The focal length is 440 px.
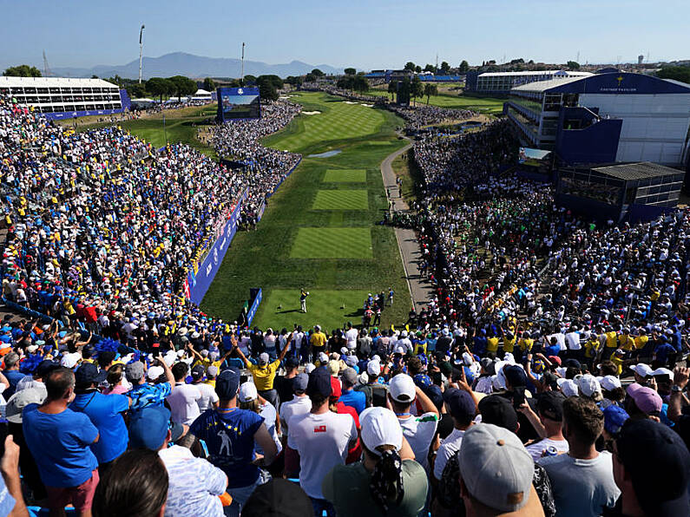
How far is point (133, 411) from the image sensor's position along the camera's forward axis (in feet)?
18.6

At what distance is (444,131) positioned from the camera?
77812 mm

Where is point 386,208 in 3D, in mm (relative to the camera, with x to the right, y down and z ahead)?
(3760, -4505, 39938)

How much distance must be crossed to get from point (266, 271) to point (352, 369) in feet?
67.1

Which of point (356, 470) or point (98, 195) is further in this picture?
point (98, 195)

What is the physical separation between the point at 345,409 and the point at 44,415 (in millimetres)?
2890

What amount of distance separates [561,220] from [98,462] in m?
29.9

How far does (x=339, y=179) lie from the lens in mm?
50656

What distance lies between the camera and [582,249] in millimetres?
23734

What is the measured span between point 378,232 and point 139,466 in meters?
31.8

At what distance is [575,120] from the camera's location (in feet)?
125

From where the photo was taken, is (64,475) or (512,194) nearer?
(64,475)

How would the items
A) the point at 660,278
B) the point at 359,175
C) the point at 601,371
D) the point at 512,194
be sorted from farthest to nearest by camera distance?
the point at 359,175 > the point at 512,194 > the point at 660,278 > the point at 601,371

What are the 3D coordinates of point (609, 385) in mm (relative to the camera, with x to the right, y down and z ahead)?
(3842, 1845, 6422)

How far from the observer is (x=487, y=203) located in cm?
3494

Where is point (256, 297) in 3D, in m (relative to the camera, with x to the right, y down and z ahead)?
(-4.45, 1.94, 22.27)

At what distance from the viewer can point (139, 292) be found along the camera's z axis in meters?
18.7

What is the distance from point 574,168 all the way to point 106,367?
30.6 meters

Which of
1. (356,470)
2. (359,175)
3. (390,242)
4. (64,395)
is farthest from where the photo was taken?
(359,175)

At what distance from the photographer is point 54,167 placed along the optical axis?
2555cm

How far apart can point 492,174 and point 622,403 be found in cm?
3960

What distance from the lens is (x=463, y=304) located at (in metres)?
19.8
